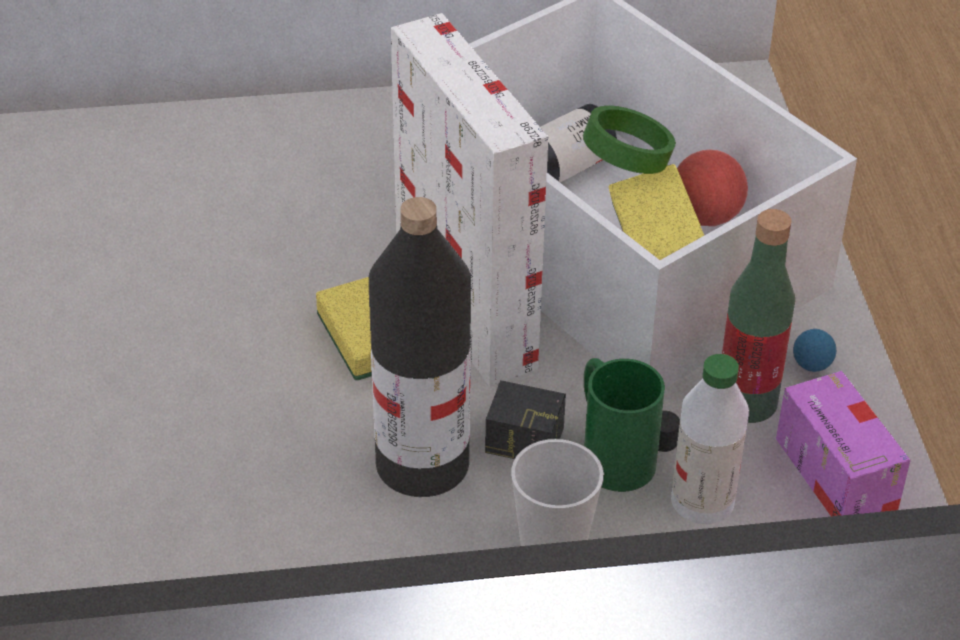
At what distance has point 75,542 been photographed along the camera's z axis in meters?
1.72

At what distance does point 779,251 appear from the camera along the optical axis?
1.71 meters

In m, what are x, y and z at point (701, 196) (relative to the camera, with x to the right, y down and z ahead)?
(0.224, -0.125, 1.940)

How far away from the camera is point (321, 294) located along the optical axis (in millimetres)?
1916

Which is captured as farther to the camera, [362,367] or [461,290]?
[362,367]

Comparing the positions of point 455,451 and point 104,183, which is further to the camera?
point 104,183

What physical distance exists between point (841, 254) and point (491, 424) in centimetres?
47.0

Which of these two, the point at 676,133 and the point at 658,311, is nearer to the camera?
the point at 658,311

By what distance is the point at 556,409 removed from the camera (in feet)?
5.84

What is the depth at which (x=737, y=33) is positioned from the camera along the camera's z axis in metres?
2.27

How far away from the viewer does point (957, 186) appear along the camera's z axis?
11.183 feet

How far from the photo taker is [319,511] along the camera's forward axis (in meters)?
1.75

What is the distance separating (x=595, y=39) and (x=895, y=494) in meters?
0.65

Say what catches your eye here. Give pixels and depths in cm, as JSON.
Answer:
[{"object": "bottle", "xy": [420, 357], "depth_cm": 163.9}]

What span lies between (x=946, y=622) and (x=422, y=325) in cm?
63.9

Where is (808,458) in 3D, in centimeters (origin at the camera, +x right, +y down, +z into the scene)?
(30.2, 12.8, 176.4)

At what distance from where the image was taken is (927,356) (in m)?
3.10

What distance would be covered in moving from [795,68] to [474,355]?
1.95 meters
